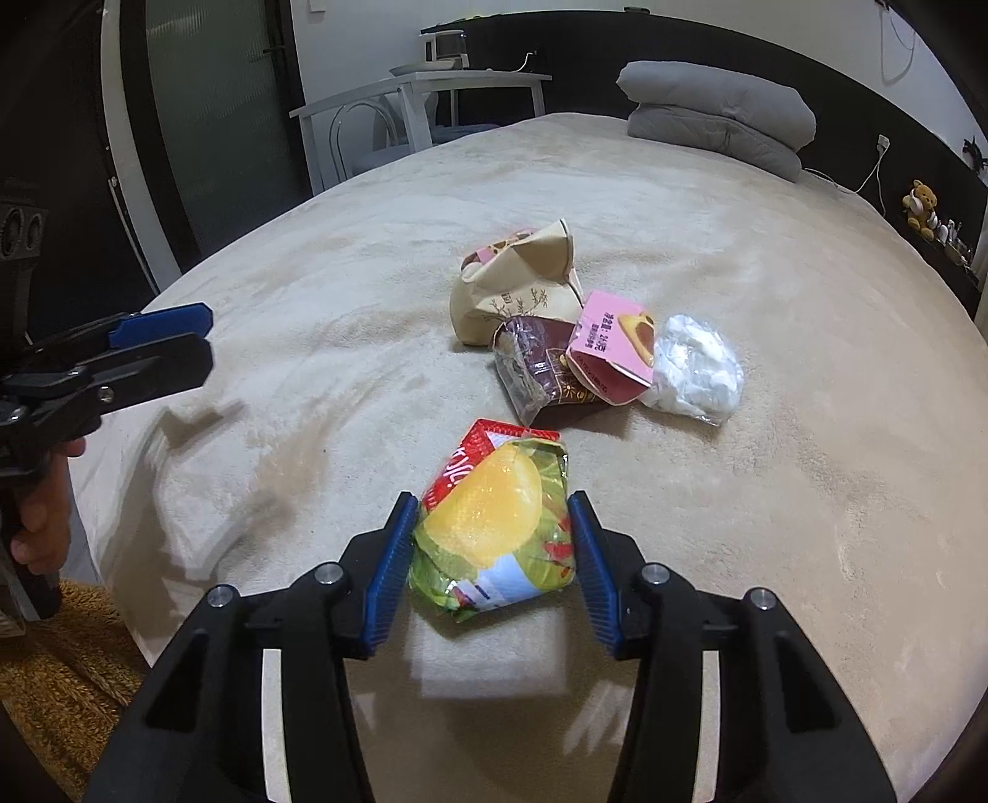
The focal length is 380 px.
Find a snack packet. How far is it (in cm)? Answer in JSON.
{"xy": [492, 533], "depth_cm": 10.4}
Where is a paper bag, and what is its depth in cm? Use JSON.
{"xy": [526, 274], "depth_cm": 21.3}
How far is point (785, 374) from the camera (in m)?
0.187
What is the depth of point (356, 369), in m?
0.220
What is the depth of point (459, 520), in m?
0.109
